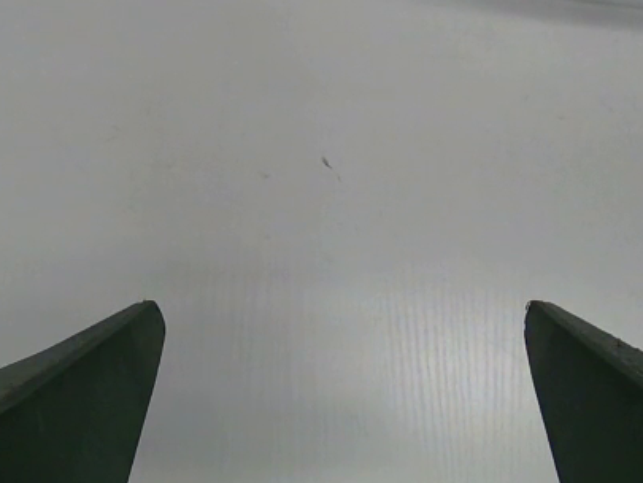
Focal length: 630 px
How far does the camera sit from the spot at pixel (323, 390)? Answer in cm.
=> about 31.8 centimeters
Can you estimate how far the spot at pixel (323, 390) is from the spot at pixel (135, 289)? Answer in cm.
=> about 10.9 centimeters
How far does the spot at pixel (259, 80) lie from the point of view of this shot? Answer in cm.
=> about 34.4 centimeters
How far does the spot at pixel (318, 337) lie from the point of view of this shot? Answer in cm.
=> about 32.2 centimeters
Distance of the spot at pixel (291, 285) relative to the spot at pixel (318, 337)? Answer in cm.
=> about 3.0 centimeters
